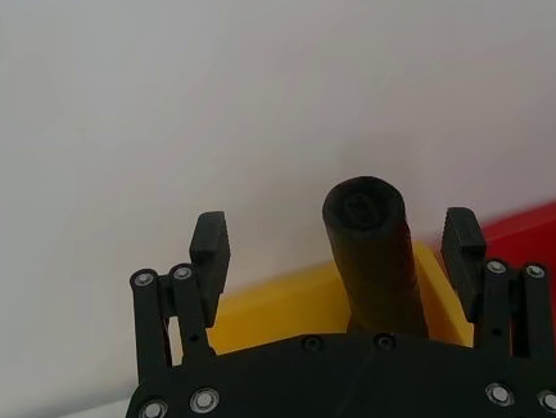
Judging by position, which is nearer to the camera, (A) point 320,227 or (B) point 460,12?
(B) point 460,12

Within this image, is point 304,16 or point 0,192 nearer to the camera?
point 304,16

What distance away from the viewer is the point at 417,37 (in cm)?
26.8

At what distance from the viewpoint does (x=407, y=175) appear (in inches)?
13.04

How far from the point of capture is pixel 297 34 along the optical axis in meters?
0.268

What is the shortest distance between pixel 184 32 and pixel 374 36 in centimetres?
10.2

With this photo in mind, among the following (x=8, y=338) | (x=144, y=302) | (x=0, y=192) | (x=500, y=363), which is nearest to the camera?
(x=500, y=363)

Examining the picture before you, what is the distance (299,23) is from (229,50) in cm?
4.1

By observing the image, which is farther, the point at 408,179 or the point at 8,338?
the point at 8,338

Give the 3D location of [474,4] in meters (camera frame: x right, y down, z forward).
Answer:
(0.105, -0.110, 0.257)

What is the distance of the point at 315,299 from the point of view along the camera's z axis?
0.369 m

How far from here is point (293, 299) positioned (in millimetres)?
367

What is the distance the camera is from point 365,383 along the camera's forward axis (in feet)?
0.349

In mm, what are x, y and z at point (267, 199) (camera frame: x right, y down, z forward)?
(-6, -6, 338)

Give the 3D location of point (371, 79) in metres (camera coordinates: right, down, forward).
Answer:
(0.054, -0.075, 0.286)

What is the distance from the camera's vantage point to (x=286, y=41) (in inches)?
10.67

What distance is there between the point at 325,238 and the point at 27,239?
0.198 m

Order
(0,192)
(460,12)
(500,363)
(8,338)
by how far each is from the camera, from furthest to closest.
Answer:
(8,338), (0,192), (460,12), (500,363)

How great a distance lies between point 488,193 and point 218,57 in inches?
8.04

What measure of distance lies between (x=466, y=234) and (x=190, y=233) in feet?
0.753

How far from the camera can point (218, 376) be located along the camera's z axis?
0.366ft

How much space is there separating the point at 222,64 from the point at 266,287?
172mm

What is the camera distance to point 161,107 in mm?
293
